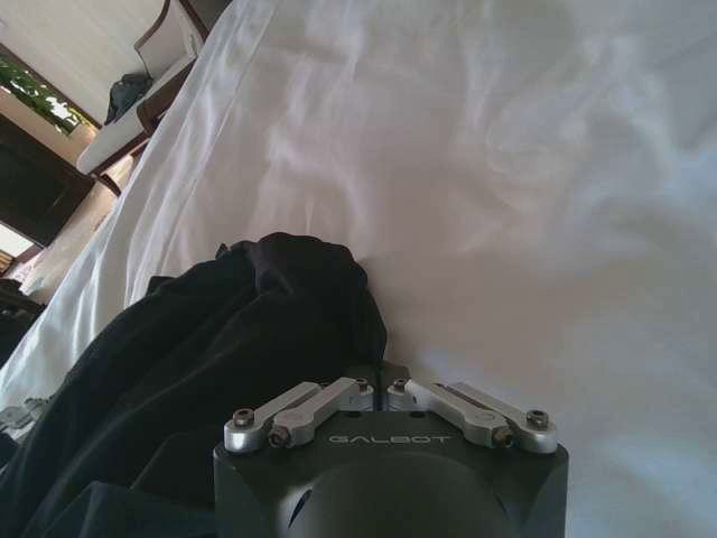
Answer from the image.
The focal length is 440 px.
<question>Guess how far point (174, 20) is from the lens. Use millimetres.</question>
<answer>Point (174, 20) sits about 3088 millimetres away.</answer>
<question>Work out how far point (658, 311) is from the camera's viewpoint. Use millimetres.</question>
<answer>Close to 163 millimetres.</answer>
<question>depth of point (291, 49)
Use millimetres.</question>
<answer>The depth is 615 millimetres.</answer>
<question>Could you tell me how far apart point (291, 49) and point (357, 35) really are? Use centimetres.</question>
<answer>Best guess: 17.1 centimetres.</answer>
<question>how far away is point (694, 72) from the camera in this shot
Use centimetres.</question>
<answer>It's roughly 20.8 centimetres from the lens.</answer>
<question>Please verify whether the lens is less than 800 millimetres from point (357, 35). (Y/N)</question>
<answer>Y</answer>
